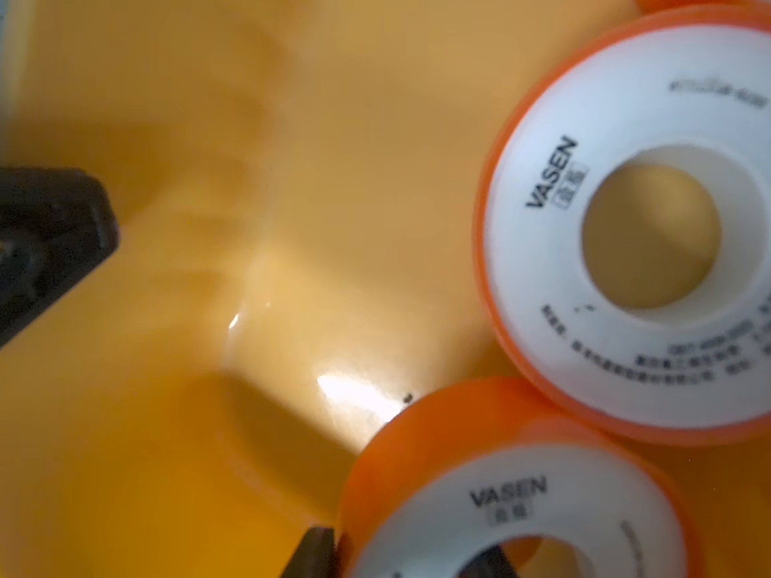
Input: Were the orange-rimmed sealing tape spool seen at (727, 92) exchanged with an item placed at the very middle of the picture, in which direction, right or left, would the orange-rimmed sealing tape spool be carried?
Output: Left
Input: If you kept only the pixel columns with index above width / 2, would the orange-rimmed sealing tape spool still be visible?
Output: Yes
